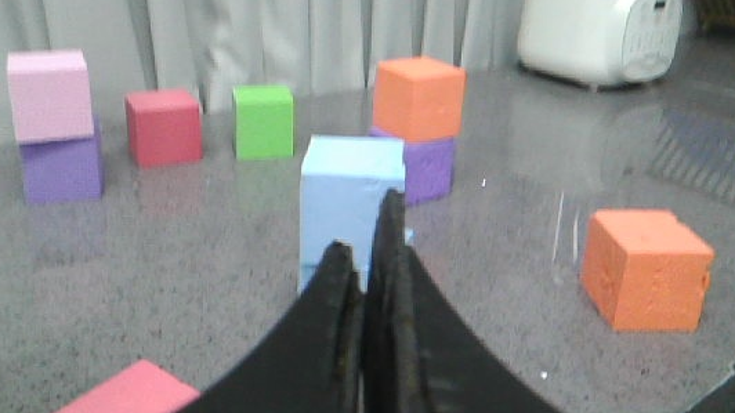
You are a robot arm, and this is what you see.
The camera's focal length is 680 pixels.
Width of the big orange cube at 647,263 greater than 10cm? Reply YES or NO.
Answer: NO
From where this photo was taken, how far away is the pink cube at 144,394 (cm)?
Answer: about 29.9cm
